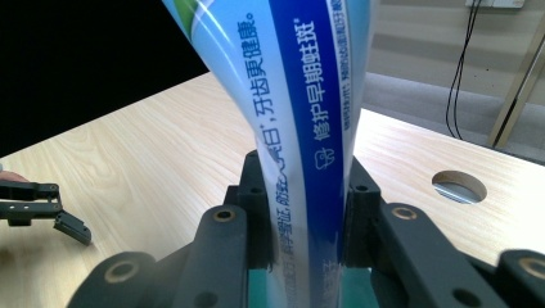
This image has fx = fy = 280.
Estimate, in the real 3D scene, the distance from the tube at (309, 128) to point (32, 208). Roughly 12.6 inches.
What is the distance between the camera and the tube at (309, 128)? Roughly 2.4 inches.
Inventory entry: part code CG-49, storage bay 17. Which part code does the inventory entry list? The part code listed is CG-49.
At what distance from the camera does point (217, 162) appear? Roughly 15.0 inches.
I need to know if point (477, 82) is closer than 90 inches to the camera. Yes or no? Yes.
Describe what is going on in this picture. A black gripper is holding a blue-and-white tube with Chinese writing on it above a light wood tabletop. Something teal is partly visible behind the tube, and part of another black device shows at the left. The table has a round hole in it, and dark cables hang in the background.
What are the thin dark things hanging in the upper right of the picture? Cables
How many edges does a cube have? Twelve edges
